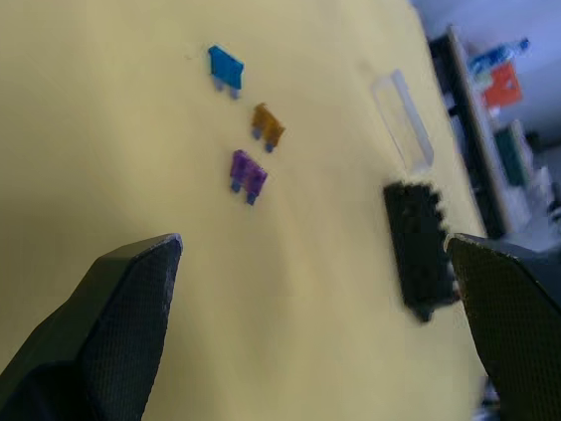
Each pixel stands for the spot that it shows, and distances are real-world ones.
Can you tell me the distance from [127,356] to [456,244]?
7.8cm

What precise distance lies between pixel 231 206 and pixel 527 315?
0.114m

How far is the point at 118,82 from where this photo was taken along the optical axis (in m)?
0.133

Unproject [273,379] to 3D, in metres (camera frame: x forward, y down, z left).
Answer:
(0.150, 0.066, 0.003)

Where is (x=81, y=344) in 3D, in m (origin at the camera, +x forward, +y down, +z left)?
(0.056, 0.020, 0.029)

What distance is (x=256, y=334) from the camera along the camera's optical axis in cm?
14.9

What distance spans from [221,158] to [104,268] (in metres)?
0.098

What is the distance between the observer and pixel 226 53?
7.07 inches

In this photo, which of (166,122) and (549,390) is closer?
(549,390)

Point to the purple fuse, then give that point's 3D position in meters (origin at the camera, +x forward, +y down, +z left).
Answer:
[247,174], at (0.170, -0.016, 0.015)

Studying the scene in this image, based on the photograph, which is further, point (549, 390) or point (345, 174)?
point (345, 174)

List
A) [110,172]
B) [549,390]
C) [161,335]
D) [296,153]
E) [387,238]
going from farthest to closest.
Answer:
[387,238] > [296,153] > [110,172] > [161,335] > [549,390]

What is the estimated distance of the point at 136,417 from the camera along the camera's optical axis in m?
0.070

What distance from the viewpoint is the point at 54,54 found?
0.382 feet

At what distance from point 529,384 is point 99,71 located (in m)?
0.142

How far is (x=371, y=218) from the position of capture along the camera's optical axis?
10.95 inches

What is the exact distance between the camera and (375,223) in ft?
0.919

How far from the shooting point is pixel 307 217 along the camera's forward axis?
0.207 metres
